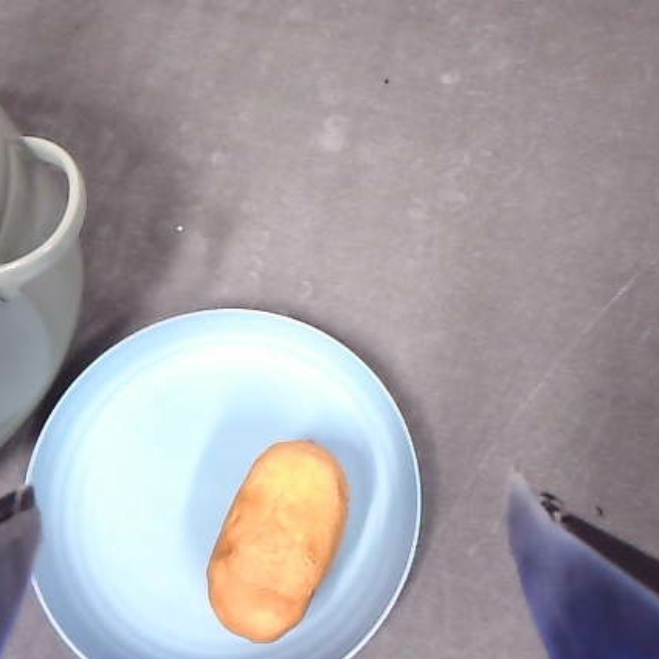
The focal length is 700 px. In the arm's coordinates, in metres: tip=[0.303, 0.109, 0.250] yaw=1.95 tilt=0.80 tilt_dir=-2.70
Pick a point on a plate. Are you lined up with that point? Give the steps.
Plate: pixel (146, 450)
Where the gripper would land if lowered vertically: (300, 608)
Gap right in the image ≈ -0.085 m
Gap up in the image ≈ 0.087 m
Image right, in the arm's axes = (cos(yaw), sin(yaw)) = (cos(1.95), sin(1.95)) = (-0.370, 0.929)
Image up, in the arm's axes = (-sin(yaw), cos(yaw)) = (-0.929, -0.370)
Move = gap right · image right + gap up · image up = -0.085 · (-0.370, 0.929) + 0.087 · (-0.929, -0.370) = (-0.049, -0.111) m
Goal = tip + move = (0.303, 0.109) + (-0.049, -0.111) = (0.254, -0.002) m
Length of the move = √((-0.049)² + (-0.111)²) = 0.121 m
Lined up (within 0.02 m)? 0.121 ≥ 0.02, so no
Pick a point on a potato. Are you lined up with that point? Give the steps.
Potato: pixel (284, 526)
Where the gripper would land if lowered vertically: (300, 608)
Gap right in the image ≈ -0.007 m
Gap up in the image ≈ 0.034 m
Image right, in the arm's axes = (cos(yaw), sin(yaw)) = (cos(1.95), sin(1.95)) = (-0.370, 0.929)
Image up, in the arm's axes = (-sin(yaw), cos(yaw)) = (-0.929, -0.370)
Move = gap right · image right + gap up · image up = -0.007 · (-0.370, 0.929) + 0.034 · (-0.929, -0.370) = (-0.029, -0.019) m
Goal = tip + move = (0.303, 0.109) + (-0.029, -0.019) = (0.274, 0.090) m
Length of the move = √((-0.029)² + (-0.019)²) = 0.035 m
Lined up (within 0.02 m)? 0.035 ≥ 0.02, so no
